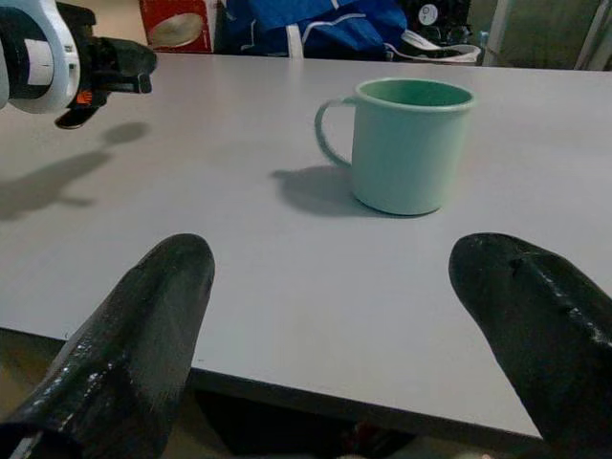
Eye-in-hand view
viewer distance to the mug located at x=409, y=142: 24.6 centimetres
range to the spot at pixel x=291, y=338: 19.1 centimetres
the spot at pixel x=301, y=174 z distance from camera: 33.4 centimetres
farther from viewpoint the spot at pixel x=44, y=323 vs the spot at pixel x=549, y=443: the spot at pixel x=44, y=323
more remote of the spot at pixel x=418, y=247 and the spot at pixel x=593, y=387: the spot at pixel x=418, y=247
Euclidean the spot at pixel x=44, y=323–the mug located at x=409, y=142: 23.2 centimetres
